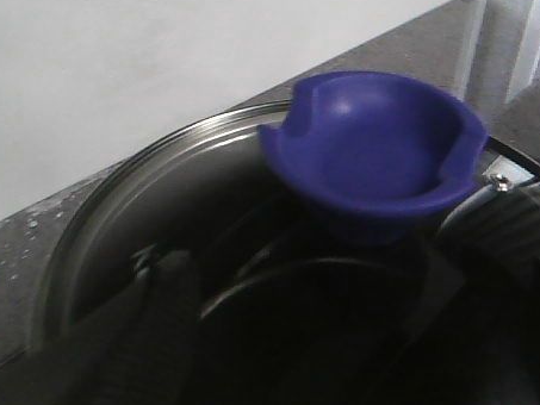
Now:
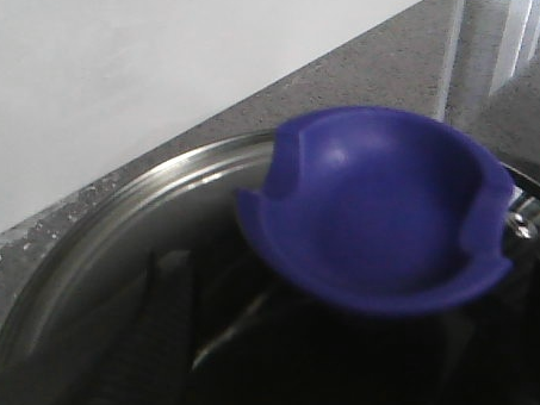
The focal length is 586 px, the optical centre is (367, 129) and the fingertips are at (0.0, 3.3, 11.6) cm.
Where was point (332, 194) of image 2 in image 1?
[337, 135]
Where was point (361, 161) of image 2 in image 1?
[363, 112]
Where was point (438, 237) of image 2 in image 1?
[421, 171]
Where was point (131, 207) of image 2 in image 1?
[167, 157]
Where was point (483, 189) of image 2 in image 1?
[461, 136]
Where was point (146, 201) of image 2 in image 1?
[180, 153]
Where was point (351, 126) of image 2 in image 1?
[356, 86]
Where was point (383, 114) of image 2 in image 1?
[385, 78]
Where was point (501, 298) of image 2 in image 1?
[481, 247]
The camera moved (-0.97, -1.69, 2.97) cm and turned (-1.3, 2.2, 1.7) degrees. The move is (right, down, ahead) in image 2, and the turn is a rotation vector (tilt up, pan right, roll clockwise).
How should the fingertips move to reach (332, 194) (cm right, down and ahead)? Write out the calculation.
Same point in image 1: (337, 135)
Lens distortion: small
With the camera's turn undone = (337, 135) rotated by (1.3, -2.2, -1.7) degrees = (314, 123)
Disparity in y = 123 − 194 = -71 px
Pixels from centre = 123 − 129 = -6 px
Depth = (focal length × move down − pixels from centre × move ahead) ÷ disparity = (586 × (-1.69) − (-6) × 2.97) ÷ (-71) = (-990.34 − (-17.82)) ÷ (-71) = -972.52 ÷ (-71) = 13.7 cm
Right of the camera = (x − centre x) × depth ÷ focal length = (332 − 367) × 13.7 ÷ 586 = -0.8 cm
Down from the camera = (y − centre y) × depth ÷ focal length = (194 − 129) × 13.7 ÷ 586 = 1.5 cm
From the fingertips = (right, down, depth) − fingertips = (-0.8, 1.5, 13.7) − (0.0, 3.3, 11.6) = (-0.8, -1.8, 2.1) cm
If I closed now, would that point be between the fingertips? no
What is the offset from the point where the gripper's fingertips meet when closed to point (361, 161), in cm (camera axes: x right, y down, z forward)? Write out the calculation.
Same point in image 1: (363, 112)
Lens distortion: small
With the camera's turn undone = (363, 112) rotated by (1.3, -2.2, -1.7) degrees = (340, 99)
Disparity in y = 99 − 161 = -62 px
Pixels from centre = 99 − 129 = -30 px
Depth = (focal length × move down − pixels from centre × move ahead) ÷ disparity = (586 × (-1.69) − (-30) × 2.97) ÷ (-62) = (-990.34 − (-89.1)) ÷ (-62) = -901.24 ÷ (-62) = 14.5 cm
Right of the camera = (x − centre x) × depth ÷ focal length = (361 − 367) × 14.5 ÷ 586 = -0.1 cm
Down from the camera = (y − centre y) × depth ÷ focal length = (161 − 129) × 14.5 ÷ 586 = 0.8 cm
From the fingertips = (right, down, depth) − fingertips = (-0.1, 0.8, 14.5) − (0.0, 3.3, 11.6) = (-0.1, -2.5, 2.9) cm
If I closed now, would that point be between the fingertips? no
